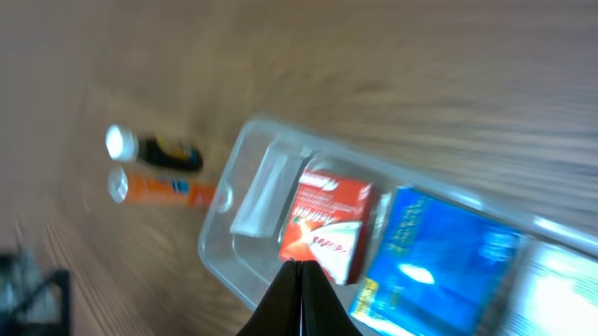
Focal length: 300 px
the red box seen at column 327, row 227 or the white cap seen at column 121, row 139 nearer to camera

The red box

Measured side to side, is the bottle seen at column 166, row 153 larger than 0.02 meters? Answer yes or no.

Yes

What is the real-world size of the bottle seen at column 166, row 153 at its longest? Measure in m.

0.115 meters

